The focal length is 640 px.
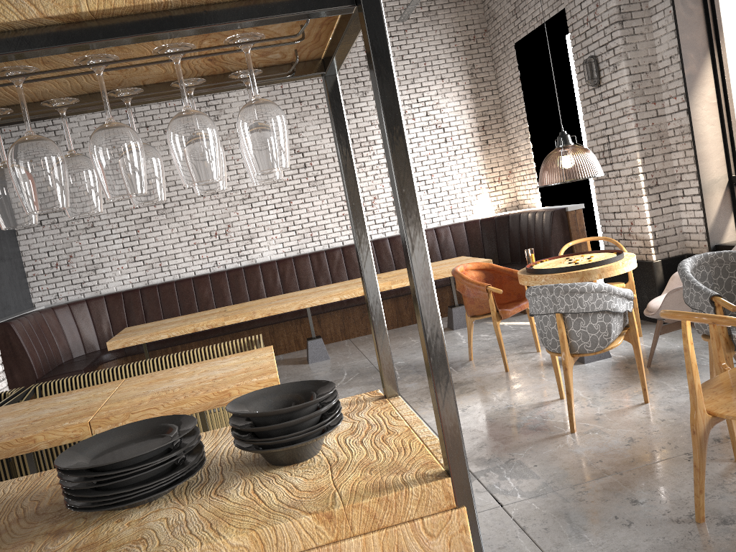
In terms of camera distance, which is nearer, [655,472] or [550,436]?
[655,472]

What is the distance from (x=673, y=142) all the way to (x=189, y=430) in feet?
18.5

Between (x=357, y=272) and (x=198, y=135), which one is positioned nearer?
(x=198, y=135)

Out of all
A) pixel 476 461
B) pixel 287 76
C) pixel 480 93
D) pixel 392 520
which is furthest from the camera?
pixel 480 93

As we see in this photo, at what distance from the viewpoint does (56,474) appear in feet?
5.48

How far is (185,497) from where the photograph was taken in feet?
4.45

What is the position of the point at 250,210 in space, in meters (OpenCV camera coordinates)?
(-1.61, -0.71, 8.73)

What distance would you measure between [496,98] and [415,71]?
1256 mm

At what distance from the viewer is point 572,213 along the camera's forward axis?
7485 mm

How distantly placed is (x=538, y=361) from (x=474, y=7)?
583 cm

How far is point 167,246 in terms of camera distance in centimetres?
855

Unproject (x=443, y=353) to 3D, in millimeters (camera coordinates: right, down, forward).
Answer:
(140, 170, 1189)

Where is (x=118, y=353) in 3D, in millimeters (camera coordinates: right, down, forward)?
(-2940, 1066, 7524)

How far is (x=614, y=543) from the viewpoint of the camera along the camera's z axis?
2.66 m

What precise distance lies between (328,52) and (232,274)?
6.94m

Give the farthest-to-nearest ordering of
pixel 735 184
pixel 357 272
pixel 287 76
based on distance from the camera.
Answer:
pixel 357 272
pixel 735 184
pixel 287 76

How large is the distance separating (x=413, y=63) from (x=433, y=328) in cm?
842

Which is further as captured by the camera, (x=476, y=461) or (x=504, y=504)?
(x=476, y=461)

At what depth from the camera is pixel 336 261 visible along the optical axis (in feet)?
27.8

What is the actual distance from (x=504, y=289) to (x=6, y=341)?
197 inches

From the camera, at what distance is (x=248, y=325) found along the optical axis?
7.79 meters

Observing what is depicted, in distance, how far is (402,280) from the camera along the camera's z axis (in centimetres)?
689

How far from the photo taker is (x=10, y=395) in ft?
15.4
